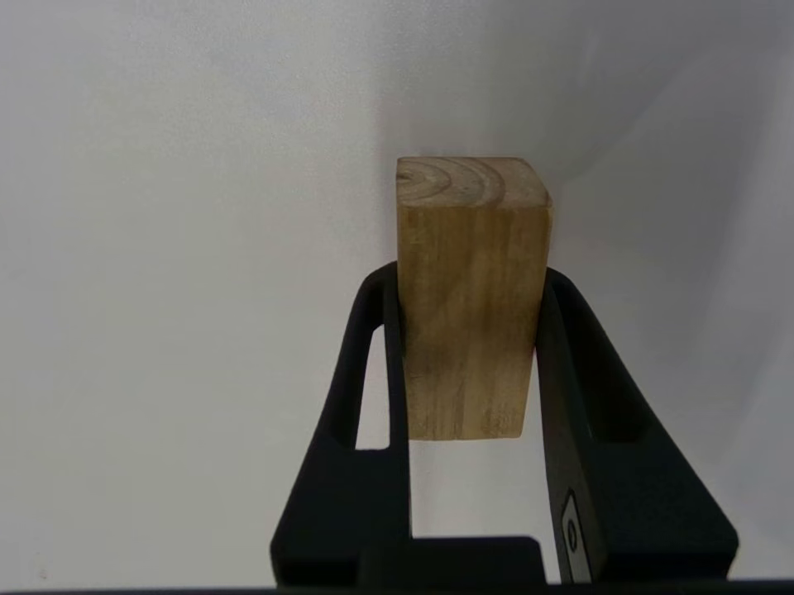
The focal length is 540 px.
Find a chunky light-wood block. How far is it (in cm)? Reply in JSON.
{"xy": [471, 297], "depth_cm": 10.7}
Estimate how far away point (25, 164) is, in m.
0.149
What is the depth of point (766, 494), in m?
0.181
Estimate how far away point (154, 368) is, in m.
0.189
